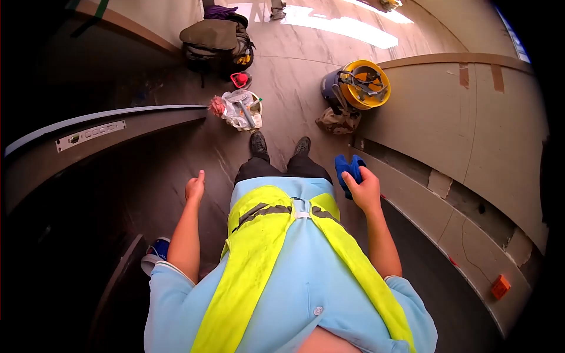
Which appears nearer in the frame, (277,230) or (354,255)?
(354,255)

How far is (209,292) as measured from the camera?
0.193 metres

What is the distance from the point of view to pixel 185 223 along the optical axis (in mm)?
413

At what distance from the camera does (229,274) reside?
8.61 inches

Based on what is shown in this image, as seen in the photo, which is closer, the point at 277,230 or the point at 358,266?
the point at 358,266

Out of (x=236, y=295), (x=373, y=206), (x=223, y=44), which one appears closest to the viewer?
(x=236, y=295)

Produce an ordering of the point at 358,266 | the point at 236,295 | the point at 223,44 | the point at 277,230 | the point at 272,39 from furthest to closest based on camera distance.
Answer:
the point at 272,39 > the point at 223,44 > the point at 277,230 > the point at 358,266 > the point at 236,295

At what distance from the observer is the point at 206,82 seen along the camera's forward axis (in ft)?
3.281

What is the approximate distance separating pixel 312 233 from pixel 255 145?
0.943 meters

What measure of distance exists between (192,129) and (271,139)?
1.803 feet

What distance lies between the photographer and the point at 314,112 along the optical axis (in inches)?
46.25

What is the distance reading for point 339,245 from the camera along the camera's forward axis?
28.1 cm

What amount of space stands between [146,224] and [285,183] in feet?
4.610

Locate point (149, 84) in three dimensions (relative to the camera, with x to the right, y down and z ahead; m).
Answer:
(-0.891, -0.659, 0.874)

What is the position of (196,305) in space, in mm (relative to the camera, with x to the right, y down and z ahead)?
(-103, 158, 170)

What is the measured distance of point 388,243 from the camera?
0.366 metres

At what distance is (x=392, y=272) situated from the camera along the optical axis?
345 mm

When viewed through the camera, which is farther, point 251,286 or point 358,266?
point 358,266

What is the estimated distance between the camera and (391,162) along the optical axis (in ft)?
2.953

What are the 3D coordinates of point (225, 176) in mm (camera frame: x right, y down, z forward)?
(-376, -23, 1247)

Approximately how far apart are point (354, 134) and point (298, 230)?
3.724ft

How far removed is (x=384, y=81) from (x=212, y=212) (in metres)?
1.365

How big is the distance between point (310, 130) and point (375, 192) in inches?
35.52
